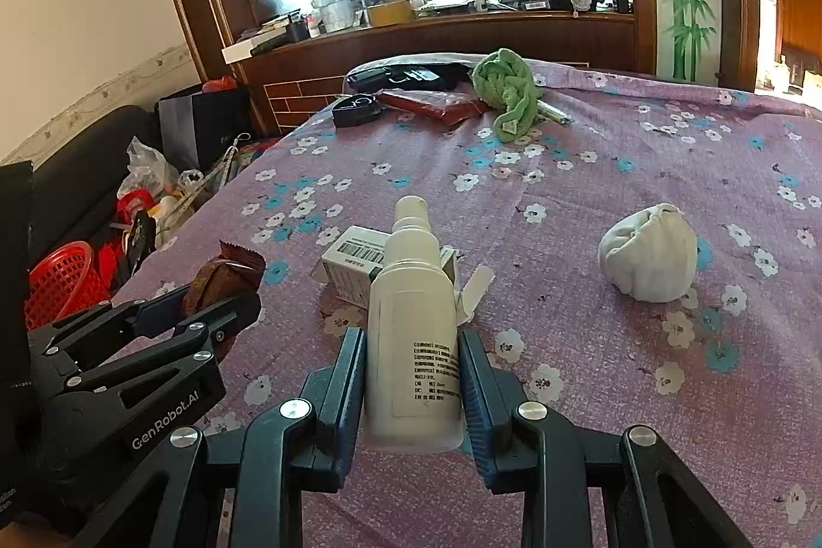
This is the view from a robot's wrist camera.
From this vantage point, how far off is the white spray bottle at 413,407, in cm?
9.4 cm
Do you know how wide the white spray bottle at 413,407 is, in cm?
2.7 cm
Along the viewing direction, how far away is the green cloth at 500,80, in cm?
40.2 cm
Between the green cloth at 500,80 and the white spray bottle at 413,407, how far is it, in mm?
403 mm
